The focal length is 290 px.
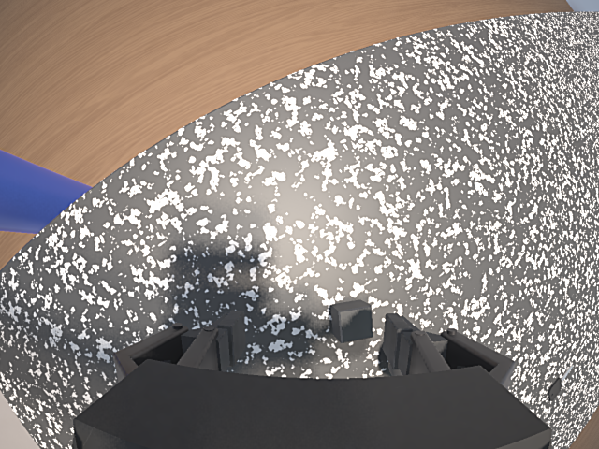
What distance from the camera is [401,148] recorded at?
208 millimetres

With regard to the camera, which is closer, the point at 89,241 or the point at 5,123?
the point at 89,241

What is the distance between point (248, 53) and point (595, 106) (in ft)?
3.840

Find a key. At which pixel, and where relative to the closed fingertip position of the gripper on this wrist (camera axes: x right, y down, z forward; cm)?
(557, 385), offset (31.2, 14.9, 7.8)

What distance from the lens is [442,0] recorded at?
1253 mm

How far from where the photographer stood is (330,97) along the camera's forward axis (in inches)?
7.98

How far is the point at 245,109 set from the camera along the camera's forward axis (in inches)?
7.59

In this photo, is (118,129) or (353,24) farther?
(353,24)

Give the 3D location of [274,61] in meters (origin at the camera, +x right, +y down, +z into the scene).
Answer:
(-0.108, -0.671, 1.065)

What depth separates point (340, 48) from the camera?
1113mm

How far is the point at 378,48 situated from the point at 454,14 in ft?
5.749

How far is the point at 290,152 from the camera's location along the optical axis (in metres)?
0.195

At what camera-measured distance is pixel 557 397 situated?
0.733ft

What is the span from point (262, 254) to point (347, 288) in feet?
0.204

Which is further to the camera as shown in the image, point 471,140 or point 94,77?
point 94,77

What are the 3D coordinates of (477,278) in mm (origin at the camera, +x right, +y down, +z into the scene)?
(150, 46, 210)

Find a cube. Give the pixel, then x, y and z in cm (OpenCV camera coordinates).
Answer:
[352, 321], at (3.2, 6.0, 17.1)

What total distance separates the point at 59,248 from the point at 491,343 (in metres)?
0.369

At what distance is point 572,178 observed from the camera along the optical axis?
0.803 feet
